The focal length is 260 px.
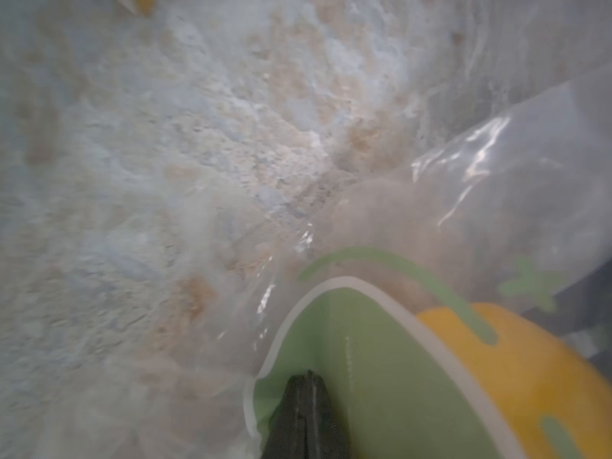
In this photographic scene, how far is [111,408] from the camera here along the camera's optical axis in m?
0.084

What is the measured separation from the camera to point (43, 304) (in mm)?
78

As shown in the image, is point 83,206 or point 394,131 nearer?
point 83,206

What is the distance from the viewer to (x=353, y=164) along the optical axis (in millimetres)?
99

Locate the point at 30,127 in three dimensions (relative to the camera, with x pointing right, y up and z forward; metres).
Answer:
(-0.078, 0.027, 0.075)

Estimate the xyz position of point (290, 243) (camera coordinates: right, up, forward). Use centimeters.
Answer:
(-0.6, -0.5, 9.5)

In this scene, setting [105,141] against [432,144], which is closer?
[105,141]

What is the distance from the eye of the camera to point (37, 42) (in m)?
0.074

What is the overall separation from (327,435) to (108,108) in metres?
0.106

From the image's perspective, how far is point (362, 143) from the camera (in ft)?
0.328

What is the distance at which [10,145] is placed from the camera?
0.074 meters

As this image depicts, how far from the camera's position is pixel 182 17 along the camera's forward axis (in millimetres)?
82

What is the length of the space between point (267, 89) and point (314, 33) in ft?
0.084

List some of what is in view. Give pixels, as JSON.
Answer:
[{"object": "zip-top bag", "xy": [380, 357]}]

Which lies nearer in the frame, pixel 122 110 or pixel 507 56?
pixel 122 110

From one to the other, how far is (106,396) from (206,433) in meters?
0.035

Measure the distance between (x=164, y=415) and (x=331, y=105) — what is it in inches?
4.70

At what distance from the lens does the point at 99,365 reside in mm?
82
